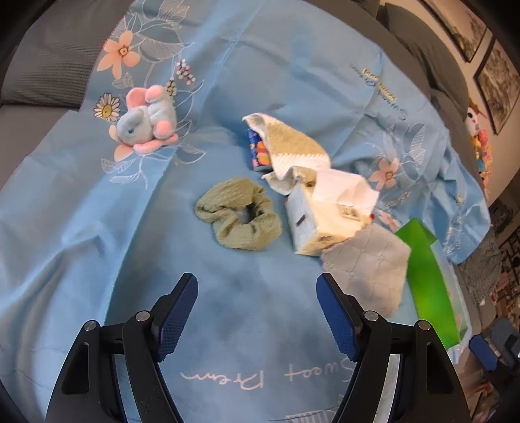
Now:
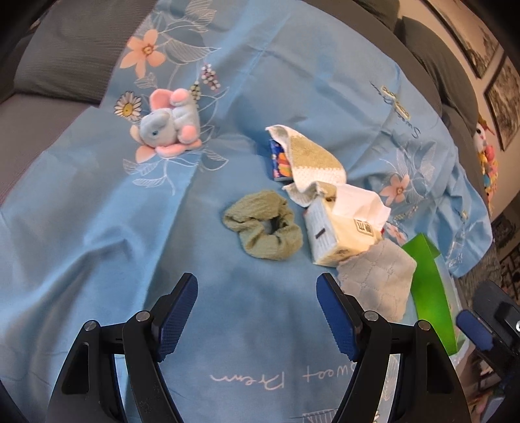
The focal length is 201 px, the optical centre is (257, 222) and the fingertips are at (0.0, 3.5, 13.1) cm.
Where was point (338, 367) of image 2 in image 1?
[326, 365]
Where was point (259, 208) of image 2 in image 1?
[229, 196]
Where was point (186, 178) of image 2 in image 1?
[159, 172]
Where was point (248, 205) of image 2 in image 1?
[218, 193]
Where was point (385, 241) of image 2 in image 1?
[374, 226]
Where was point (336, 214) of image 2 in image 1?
[316, 199]
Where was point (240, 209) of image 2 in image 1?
[211, 198]
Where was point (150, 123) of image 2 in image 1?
[126, 122]
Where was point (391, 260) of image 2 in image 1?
[381, 246]
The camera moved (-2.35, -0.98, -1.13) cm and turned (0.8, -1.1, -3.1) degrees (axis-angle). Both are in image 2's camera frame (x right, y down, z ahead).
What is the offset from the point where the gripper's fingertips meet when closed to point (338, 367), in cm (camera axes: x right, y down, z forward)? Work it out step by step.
Match in image 1: (326, 365)
Lens distortion: too large to triangulate
Depth by eye ≈ 16.3 cm
Right of the camera ≈ 8.8 cm
Down from the camera ≈ 15.7 cm
From the fingertips = (right, down, depth) - fingertips = (8.8, 15.7, 16.3) - (0.0, 3.5, 13.1) = (8.8, 12.2, 3.2) cm
Would the fingertips close on that exact spot? no
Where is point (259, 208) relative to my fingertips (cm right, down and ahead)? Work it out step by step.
Match in image 1: (229, 196)
Lens distortion: small
With the camera's turn undone = (229, 196) rotated by (-0.8, 1.1, 3.1) degrees = (234, 198)
Parallax in x = 234 - 259 = -25 px
Pixels from centre = 234 - 257 = -23 px
Depth = (focal length · move right - pixels from centre · move ahead) / parallax = (201 · (-2.35) - (-23) · (-1.13)) / (-25) = (-472.35 - 25.99) / (-25) = -498.34 / (-25) = 19.9 cm
Right of the camera = (x - centre x) · depth / focal length = (259 - 257) · 19.9 / 201 = 0.2 cm
Down from the camera = (y - centre y) · depth / focal length = (208 - 222) · 19.9 / 201 = -1.4 cm
From the fingertips = (right, down, depth) - fingertips = (0.2, -1.4, 19.9) - (0.0, 3.5, 13.1) = (0.2, -4.9, 6.8) cm
Would the fingertips close on that exact spot? no
